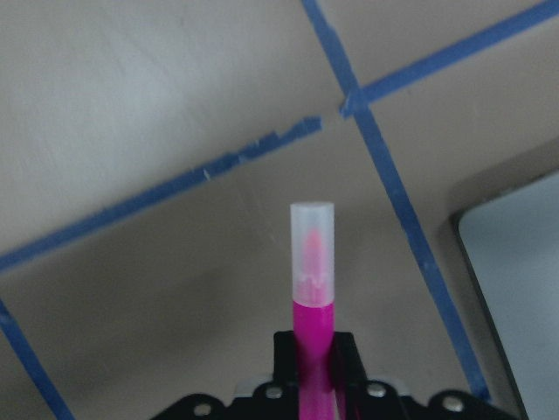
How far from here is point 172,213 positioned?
0.232 metres

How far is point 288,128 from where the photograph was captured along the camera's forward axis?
0.734 feet

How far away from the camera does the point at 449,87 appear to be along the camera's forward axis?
0.722ft

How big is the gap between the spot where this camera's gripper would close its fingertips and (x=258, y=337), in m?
0.092

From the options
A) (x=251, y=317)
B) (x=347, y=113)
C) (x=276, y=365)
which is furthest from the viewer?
(x=251, y=317)

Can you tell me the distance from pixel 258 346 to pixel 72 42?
0.201 meters

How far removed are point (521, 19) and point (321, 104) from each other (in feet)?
0.375

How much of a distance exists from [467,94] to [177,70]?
0.158 m

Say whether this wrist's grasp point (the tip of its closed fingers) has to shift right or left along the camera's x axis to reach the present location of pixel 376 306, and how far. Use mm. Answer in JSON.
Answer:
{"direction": "right", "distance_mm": 44}

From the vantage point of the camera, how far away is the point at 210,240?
0.771 feet

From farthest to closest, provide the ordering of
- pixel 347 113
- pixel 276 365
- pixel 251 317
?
pixel 251 317 > pixel 347 113 > pixel 276 365

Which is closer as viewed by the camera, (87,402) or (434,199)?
(434,199)

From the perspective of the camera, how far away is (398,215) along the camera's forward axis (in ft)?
0.764

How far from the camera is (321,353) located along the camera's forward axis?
140 mm

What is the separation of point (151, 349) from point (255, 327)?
0.065 meters

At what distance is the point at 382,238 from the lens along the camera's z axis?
0.772ft

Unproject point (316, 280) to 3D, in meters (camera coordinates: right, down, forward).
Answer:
(0.012, 0.024, 0.142)

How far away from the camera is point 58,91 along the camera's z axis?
0.220m

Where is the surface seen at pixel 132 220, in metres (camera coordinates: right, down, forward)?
(-0.086, 0.005, 0.233)

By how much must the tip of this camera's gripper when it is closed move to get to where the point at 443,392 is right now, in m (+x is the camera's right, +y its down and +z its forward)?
(0.031, -0.008, -0.050)

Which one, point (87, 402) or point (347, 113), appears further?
point (87, 402)

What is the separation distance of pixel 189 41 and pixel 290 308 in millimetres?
160

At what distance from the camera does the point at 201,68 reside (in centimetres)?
21.8

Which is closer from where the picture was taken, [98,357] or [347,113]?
[347,113]

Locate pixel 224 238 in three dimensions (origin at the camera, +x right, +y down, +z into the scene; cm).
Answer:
(-3.4, 1.6, 23.5)

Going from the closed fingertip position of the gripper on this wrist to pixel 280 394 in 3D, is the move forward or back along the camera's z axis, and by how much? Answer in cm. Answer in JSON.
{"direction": "back", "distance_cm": 4.8}

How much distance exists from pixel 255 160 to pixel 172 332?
0.116 metres
